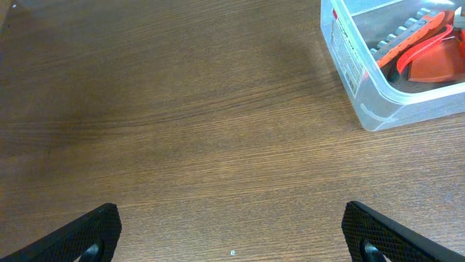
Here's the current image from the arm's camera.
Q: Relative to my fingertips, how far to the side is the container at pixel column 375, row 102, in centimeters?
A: That's 12.3 cm to the right.
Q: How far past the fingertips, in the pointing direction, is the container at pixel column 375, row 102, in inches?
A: Estimated 4.8 in.
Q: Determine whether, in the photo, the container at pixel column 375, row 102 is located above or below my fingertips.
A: In the photo, the container at pixel column 375, row 102 is above the fingertips.
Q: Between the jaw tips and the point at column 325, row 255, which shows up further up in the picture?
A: The jaw tips are further up in the picture.
